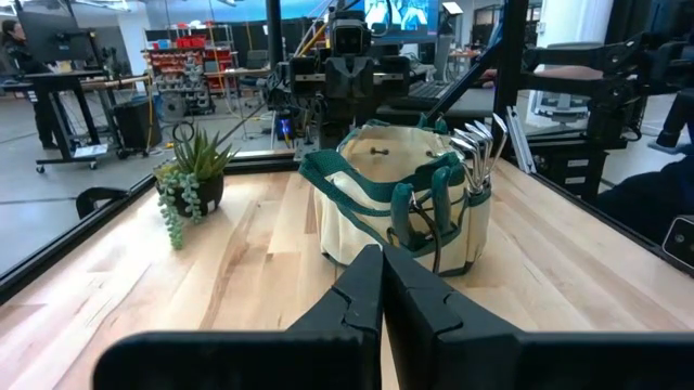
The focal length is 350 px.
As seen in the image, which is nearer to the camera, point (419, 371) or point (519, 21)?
point (419, 371)

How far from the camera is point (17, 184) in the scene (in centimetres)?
234.1

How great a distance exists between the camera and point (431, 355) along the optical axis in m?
0.062

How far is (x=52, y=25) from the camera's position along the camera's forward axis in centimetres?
288.0

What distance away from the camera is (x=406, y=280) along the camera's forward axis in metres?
0.080

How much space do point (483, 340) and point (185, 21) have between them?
4.237m

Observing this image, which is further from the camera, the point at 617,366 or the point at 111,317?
the point at 111,317

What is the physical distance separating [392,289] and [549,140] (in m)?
0.815

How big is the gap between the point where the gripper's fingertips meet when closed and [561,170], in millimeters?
822

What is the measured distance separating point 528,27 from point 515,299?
1.861ft

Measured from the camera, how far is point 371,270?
0.085 meters

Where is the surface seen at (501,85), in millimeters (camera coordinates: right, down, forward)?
(302, -226, 696)

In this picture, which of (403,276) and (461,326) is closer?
(461,326)

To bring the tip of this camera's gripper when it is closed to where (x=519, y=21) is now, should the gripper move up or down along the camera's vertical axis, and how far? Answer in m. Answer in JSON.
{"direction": "up", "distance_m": 0.346}

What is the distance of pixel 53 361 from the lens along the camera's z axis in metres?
0.271

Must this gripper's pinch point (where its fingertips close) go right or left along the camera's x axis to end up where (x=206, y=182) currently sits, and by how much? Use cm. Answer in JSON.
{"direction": "left", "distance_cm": 20.9}

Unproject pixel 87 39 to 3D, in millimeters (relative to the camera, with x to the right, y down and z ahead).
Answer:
(-2334, -1410, 3083)

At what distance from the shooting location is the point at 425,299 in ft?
0.230

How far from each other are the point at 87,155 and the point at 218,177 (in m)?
2.952

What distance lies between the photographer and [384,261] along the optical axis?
0.092 m

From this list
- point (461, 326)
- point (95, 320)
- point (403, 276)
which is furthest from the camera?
point (95, 320)

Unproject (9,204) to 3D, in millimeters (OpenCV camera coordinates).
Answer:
(-2076, 37, 2117)

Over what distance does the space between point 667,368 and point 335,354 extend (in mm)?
34

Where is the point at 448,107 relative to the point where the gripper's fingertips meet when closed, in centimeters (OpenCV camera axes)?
(19.0, -20.4, 60.5)

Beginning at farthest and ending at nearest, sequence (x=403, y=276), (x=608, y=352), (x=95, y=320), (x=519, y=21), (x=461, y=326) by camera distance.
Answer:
(x=519, y=21) > (x=95, y=320) > (x=403, y=276) > (x=461, y=326) > (x=608, y=352)

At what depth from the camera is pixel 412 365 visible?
7.4cm

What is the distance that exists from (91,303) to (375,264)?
354mm
